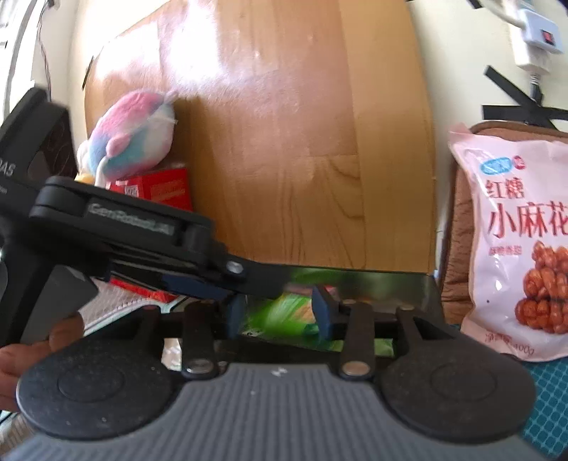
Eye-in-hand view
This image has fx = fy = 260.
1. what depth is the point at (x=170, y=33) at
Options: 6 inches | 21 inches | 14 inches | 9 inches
14 inches
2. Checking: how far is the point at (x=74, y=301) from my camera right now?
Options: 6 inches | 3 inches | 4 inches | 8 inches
4 inches
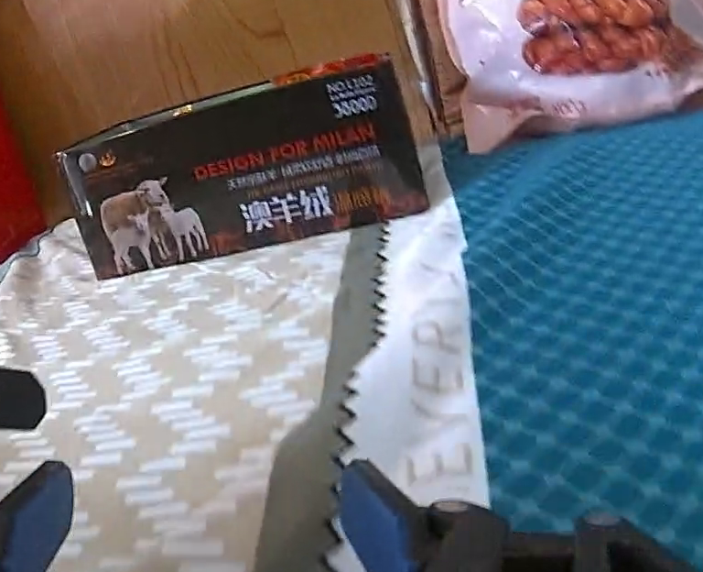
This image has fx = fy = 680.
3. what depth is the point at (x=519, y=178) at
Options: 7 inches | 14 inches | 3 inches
14 inches
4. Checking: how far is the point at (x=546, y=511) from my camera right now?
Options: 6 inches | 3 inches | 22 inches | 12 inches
6 inches
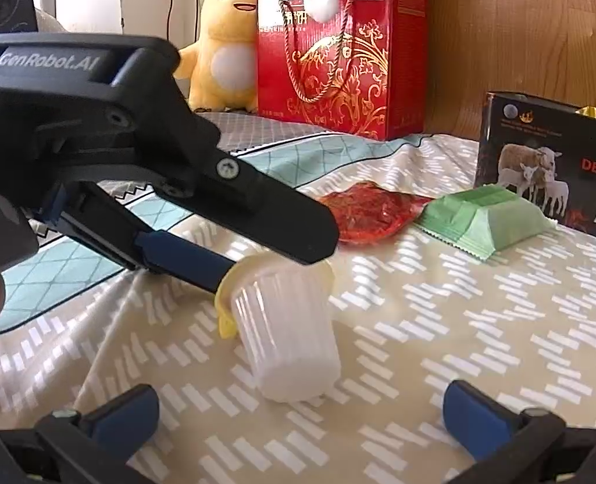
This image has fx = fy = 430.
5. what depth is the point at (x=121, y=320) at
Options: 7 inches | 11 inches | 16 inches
7 inches
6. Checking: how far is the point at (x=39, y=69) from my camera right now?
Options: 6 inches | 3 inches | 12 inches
3 inches
